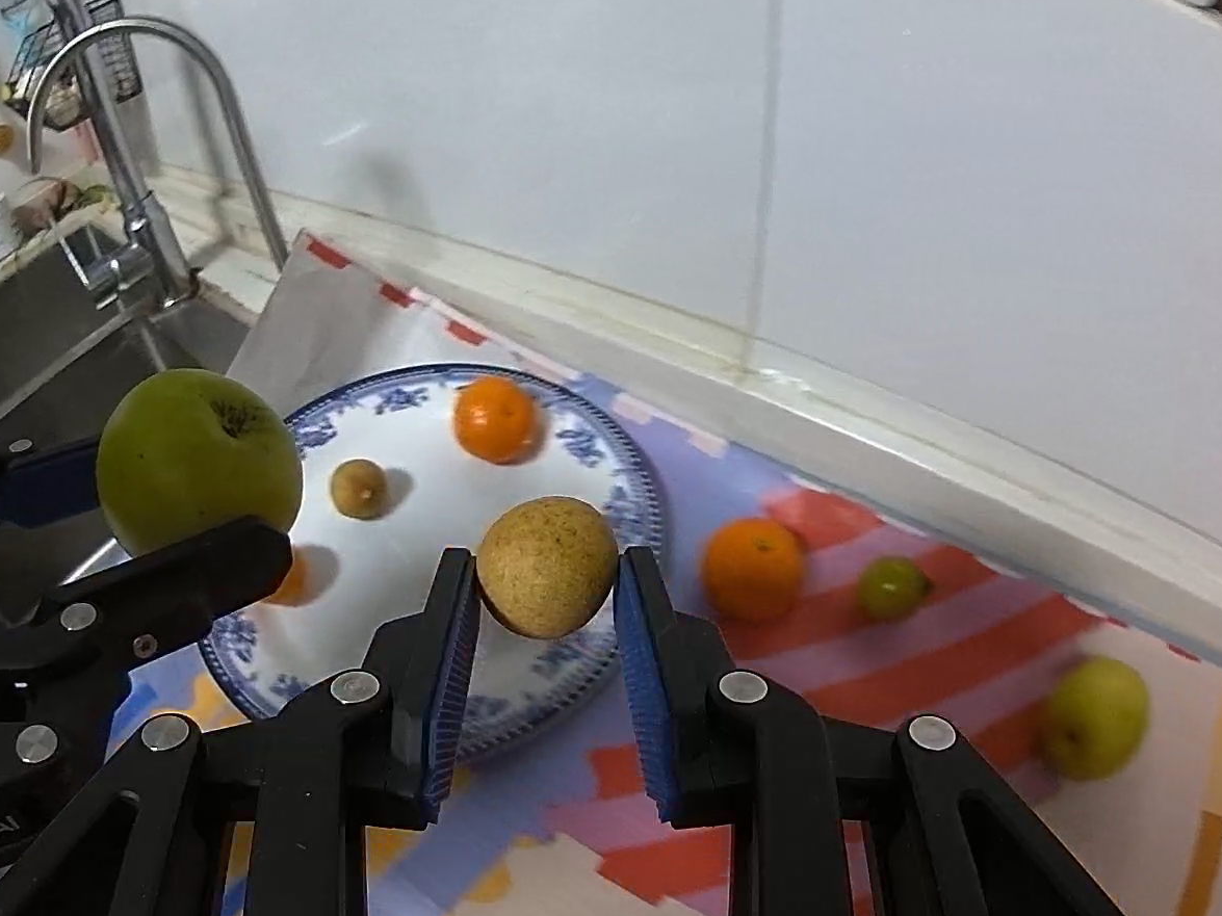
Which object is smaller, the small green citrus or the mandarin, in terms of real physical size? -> The small green citrus.
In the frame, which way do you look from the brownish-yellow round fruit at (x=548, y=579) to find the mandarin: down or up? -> Up.
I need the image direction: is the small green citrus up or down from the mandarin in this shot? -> Down.
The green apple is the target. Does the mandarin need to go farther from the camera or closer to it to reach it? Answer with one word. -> Closer.
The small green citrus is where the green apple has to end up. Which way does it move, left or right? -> Right.
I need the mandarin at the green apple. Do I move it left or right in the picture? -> Left.
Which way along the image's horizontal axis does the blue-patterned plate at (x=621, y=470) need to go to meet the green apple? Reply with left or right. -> Left.
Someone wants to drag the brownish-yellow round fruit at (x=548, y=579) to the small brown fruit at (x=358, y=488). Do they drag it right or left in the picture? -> Left.
